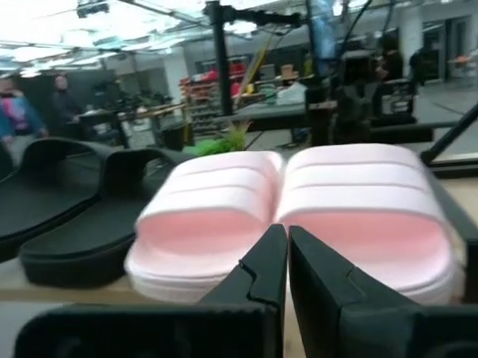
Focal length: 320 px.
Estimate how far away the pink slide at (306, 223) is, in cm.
21.1
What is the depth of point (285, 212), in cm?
19.5
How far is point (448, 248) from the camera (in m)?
0.173
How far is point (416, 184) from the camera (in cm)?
20.1
